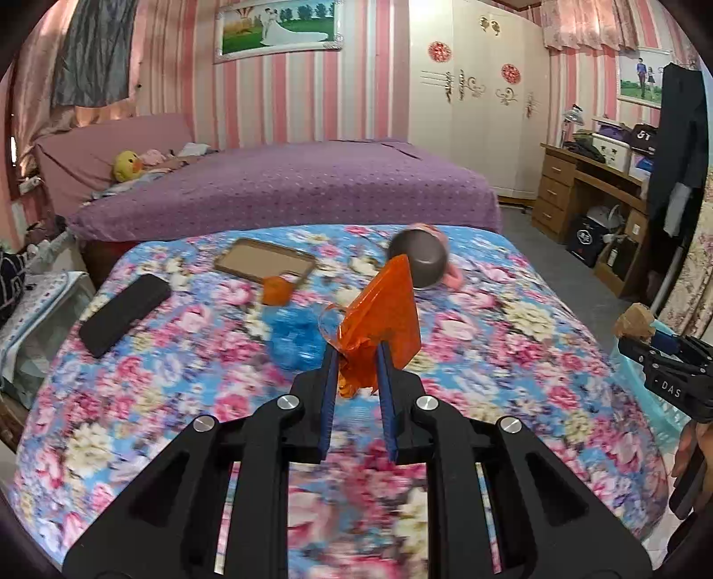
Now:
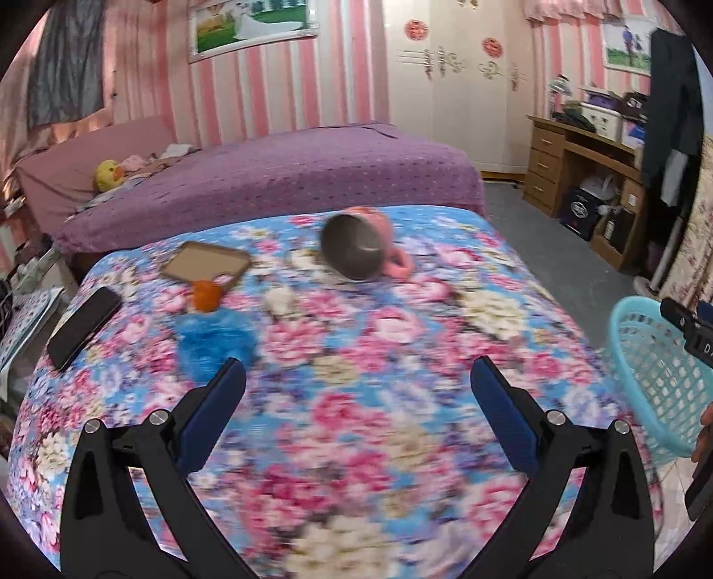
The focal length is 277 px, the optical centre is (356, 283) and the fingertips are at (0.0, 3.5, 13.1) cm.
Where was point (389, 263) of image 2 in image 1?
[447, 274]
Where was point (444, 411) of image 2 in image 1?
[504, 392]
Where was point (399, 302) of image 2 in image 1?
[457, 308]
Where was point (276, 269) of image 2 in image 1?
[341, 272]
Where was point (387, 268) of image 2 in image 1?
[445, 278]
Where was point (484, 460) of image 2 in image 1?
[537, 427]
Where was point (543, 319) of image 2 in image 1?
[567, 326]
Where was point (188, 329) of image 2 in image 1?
[280, 319]
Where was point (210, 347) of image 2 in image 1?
[312, 336]
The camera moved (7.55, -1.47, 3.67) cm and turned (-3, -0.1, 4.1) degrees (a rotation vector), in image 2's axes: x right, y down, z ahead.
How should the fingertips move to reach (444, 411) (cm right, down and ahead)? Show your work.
Same point in image 1: (504, 392)
Lens distortion: too large to triangulate
Depth ≈ 17.4 cm
Right of the camera ≈ 6.3 cm
Down from the camera ≈ 9.1 cm
Offset = (right, down, depth) - fingertips = (6.3, 9.1, 17.4) - (0.0, 3.5, 13.1) = (6.3, 5.6, 4.3) cm
Between the fingers? no
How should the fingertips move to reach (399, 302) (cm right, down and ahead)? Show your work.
Same point in image 1: (457, 308)
Lens distortion: too large to triangulate
Depth ≈ 26.6 cm
Right of the camera = (x - centre x) · depth / focal length = (399 - 356) · 26.6 / 277 = 4.1 cm
Down from the camera = (y - centre y) · depth / focal length = (302 - 283) · 26.6 / 277 = 1.8 cm
Offset = (right, down, depth) - fingertips = (4.1, 1.8, 26.6) - (0.0, 3.5, 13.1) = (4.1, -1.7, 13.5) cm
Between the fingers? no
